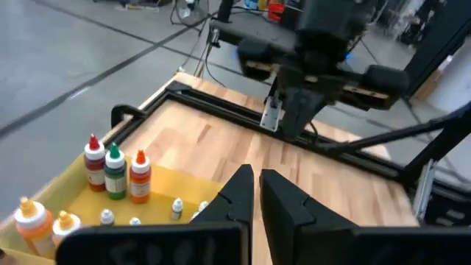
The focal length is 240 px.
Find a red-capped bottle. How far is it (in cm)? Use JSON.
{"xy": [96, 152], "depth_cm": 37.6}
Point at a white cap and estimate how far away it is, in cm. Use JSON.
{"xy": [107, 216], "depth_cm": 35.9}
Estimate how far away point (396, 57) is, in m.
4.744
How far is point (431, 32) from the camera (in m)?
3.250
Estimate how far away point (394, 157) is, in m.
0.764
